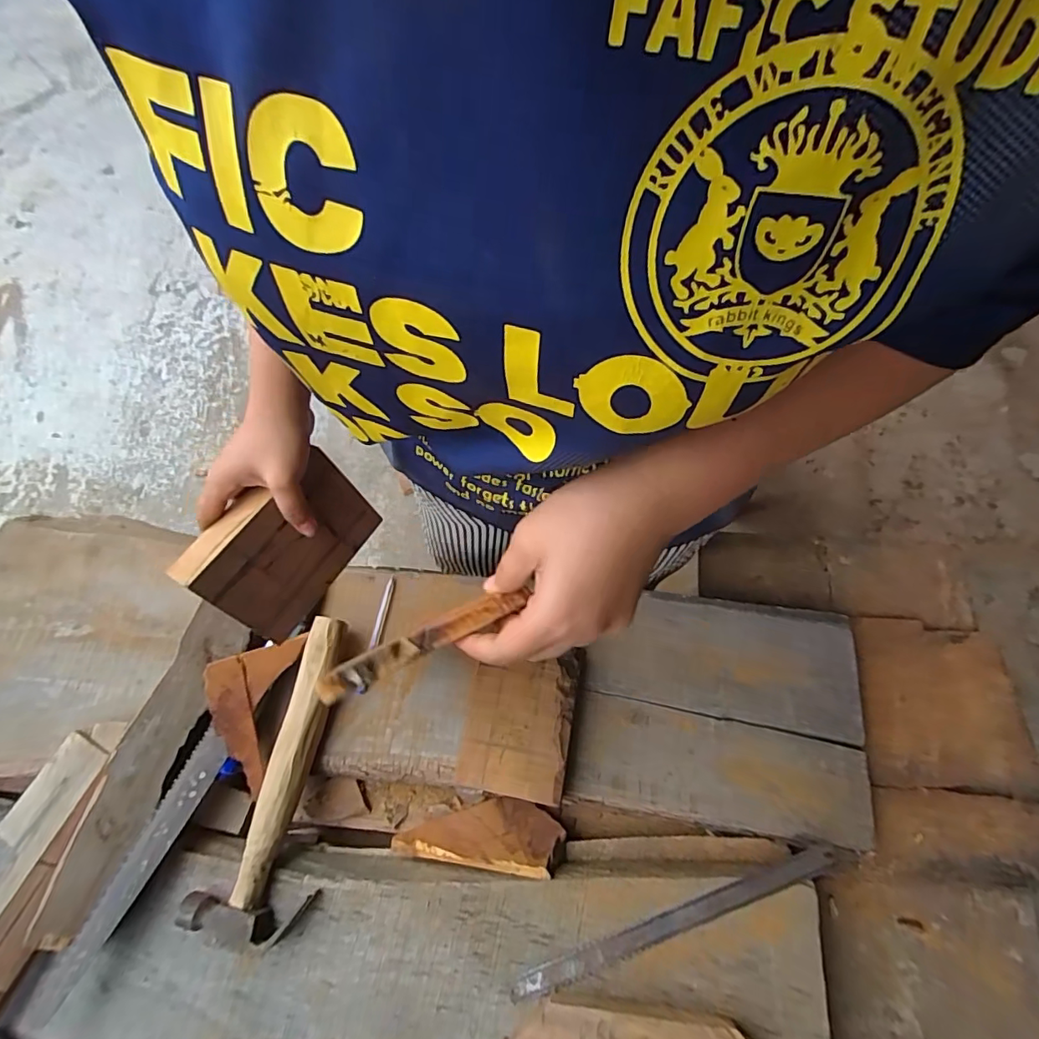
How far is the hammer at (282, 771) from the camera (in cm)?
52.7
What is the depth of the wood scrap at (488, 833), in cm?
51.0
